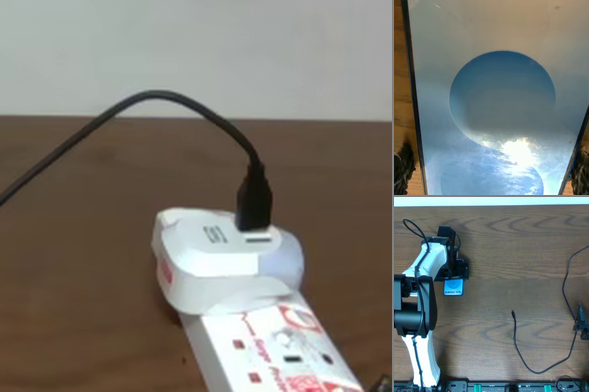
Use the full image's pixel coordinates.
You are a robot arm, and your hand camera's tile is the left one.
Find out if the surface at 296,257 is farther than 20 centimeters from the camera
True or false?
true
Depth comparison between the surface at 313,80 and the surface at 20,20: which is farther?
It's the surface at 313,80.
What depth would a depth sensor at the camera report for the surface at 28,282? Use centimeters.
39.7 centimeters, roughly.
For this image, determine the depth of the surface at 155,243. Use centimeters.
I'd estimate 38.6 centimeters.
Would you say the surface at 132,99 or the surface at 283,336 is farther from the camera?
The surface at 132,99 is more distant.
